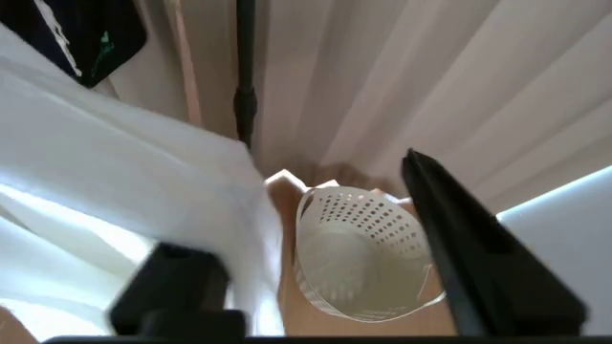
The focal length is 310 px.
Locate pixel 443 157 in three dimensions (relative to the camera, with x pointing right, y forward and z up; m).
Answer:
(0.449, 0.996, 0.051)

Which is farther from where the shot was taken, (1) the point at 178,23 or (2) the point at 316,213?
(2) the point at 316,213

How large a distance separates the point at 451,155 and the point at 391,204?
252 mm

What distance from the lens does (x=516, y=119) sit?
32.14 inches

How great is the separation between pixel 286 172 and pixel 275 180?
0.06 meters

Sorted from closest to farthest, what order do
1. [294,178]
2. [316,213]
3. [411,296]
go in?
[411,296], [316,213], [294,178]

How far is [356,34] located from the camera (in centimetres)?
67.0

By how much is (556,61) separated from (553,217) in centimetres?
68.0

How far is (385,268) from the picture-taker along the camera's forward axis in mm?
1162

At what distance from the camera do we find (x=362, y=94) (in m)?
0.80

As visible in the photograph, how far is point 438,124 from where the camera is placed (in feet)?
2.85

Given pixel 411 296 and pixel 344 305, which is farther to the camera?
pixel 344 305

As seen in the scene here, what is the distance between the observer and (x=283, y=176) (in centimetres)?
135.1

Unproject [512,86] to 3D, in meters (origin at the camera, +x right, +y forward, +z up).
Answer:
(0.487, 0.717, 0.202)

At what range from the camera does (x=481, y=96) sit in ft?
2.49

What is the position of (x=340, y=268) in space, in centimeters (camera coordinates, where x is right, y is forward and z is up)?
(14.6, 121.5, -37.6)

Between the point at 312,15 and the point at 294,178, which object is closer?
the point at 312,15

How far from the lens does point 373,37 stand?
65.9cm

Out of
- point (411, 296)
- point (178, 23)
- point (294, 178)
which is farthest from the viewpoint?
point (294, 178)

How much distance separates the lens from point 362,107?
2.812 ft

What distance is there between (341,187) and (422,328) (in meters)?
0.66

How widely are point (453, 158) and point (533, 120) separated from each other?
0.25m

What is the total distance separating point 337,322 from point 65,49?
1.09 m
